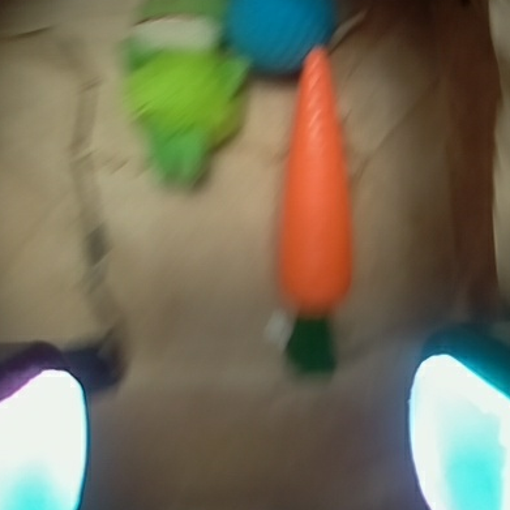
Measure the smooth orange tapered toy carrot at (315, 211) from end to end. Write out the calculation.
Real size: about 13.2 cm
Opposite edges: (315, 48), (315, 371)
Apparent size = 371 - 48 = 323 px
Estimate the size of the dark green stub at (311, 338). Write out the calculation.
Real size: about 2.5 cm
Opposite edges: (311, 317), (311, 373)
Apparent size = 373 - 317 = 56 px
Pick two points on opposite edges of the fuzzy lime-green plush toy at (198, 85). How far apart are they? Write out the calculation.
Real size: about 4.4 cm
Opposite edges: (125, 85), (243, 85)
Apparent size = 243 - 125 = 118 px
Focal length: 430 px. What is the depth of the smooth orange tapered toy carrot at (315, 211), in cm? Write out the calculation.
Distance = focal length * real size / apparent size = 430 * 13.2 / 323 = 17.6 cm
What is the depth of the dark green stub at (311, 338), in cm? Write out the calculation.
Distance = focal length * real size / apparent size = 430 * 2.5 / 56 = 19.2 cm
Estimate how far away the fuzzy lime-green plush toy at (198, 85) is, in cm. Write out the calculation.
Distance = focal length * real size / apparent size = 430 * 4.4 / 118 = 16.0 cm
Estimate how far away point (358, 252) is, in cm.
18.7
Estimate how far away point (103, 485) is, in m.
0.202
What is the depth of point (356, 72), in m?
0.180
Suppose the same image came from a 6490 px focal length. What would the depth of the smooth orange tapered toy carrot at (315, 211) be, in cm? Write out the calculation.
Distance = focal length * real size / apparent size = 6490 * 13.2 / 323 = 265.2 cm
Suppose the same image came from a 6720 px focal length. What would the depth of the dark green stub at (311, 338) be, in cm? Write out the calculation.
Distance = focal length * real size / apparent size = 6720 * 2.5 / 56 = 300.0 cm
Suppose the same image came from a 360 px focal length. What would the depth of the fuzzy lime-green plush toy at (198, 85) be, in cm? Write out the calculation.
Distance = focal length * real size / apparent size = 360 * 4.4 / 118 = 13.4 cm
